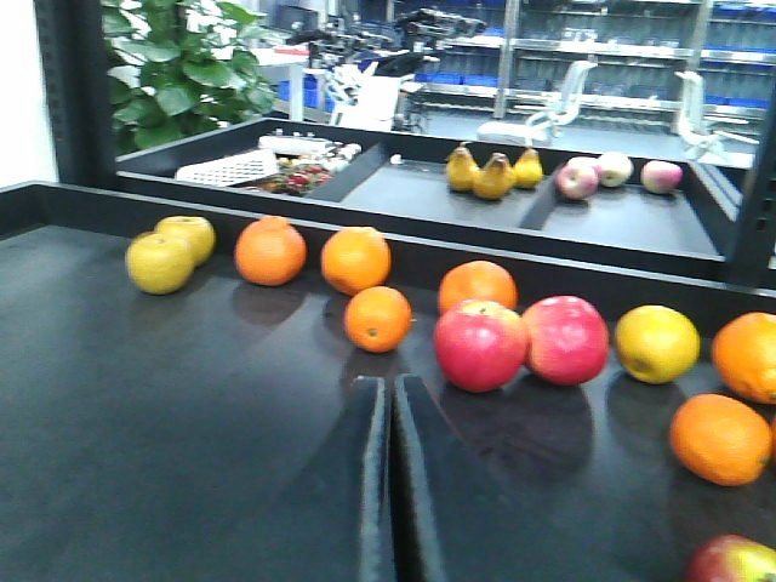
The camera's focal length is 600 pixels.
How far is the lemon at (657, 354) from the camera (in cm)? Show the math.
Actual size ≈ 8.4 cm
Endpoints: (657, 306), (657, 383)
Apparent size = 383 − 306 = 77 px
Distance = focal length × actual size ÷ apparent size = 600 × 8.4 ÷ 77 = 65.5 cm
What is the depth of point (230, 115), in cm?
260.4
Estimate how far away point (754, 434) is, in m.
0.496
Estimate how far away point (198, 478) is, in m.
0.496
